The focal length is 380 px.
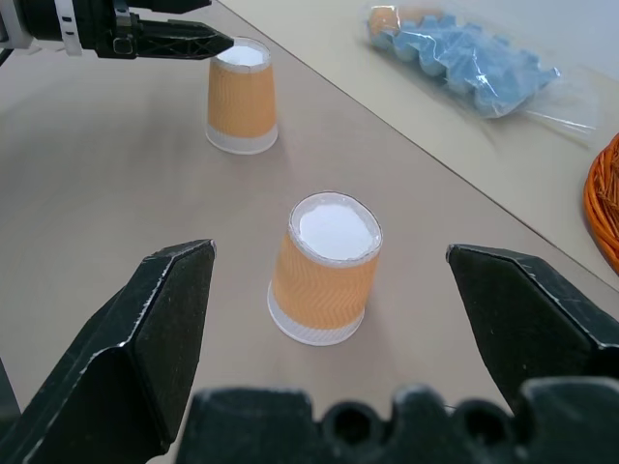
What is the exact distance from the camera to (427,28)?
1.647ft

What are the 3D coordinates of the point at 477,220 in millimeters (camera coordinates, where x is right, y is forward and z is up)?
(155, 344, 9)

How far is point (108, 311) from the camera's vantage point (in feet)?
0.206

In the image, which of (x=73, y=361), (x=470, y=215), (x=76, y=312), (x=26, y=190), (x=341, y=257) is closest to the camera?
(x=73, y=361)

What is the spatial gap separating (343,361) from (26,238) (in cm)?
23.8

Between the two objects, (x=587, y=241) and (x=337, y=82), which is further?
(x=337, y=82)

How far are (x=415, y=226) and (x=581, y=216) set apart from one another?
0.572ft

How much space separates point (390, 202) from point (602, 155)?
0.225 m

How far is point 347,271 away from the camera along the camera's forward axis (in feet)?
0.670

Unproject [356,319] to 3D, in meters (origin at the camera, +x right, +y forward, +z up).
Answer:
(0.033, 0.245, -0.057)

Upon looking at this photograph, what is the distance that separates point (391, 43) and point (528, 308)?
0.521 m

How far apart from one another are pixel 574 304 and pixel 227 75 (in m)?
0.314

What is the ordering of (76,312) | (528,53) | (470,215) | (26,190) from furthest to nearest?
(528,53) > (470,215) > (26,190) > (76,312)

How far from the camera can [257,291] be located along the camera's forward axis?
268mm

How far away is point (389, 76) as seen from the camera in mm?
495

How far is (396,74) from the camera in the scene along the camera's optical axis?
0.501 m

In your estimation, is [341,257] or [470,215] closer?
[341,257]

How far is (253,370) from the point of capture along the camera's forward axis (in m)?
0.233

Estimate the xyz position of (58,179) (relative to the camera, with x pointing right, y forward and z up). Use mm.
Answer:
(-201, 309, 42)

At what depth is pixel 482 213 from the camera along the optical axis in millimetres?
352

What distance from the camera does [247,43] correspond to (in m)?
0.330

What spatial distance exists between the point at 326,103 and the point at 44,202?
297 millimetres

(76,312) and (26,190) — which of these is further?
(26,190)
